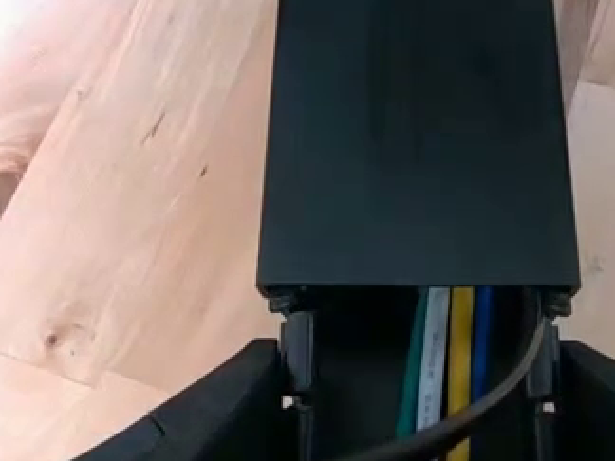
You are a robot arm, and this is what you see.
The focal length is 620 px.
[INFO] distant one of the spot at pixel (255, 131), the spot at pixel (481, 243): the spot at pixel (255, 131)
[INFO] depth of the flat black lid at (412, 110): 10 cm
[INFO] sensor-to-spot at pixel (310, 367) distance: 10 cm
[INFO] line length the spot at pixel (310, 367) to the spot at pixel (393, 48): 6 cm
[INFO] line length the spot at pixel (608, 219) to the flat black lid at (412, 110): 7 cm
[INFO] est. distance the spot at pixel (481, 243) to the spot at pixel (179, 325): 8 cm
